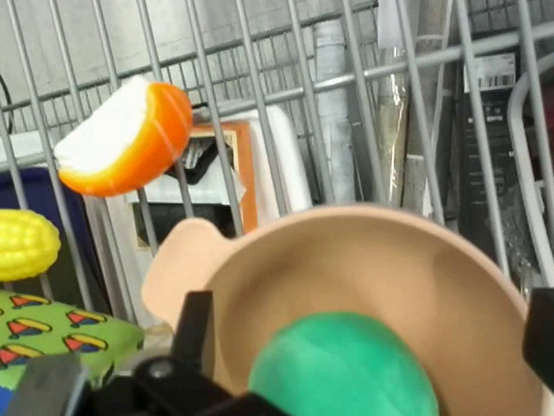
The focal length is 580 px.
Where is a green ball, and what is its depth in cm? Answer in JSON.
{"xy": [338, 373], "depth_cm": 17.8}
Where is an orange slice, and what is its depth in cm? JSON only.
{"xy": [125, 145], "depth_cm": 21.3}
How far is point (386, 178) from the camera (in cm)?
75.0
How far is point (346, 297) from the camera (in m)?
0.201
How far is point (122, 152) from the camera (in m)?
0.214
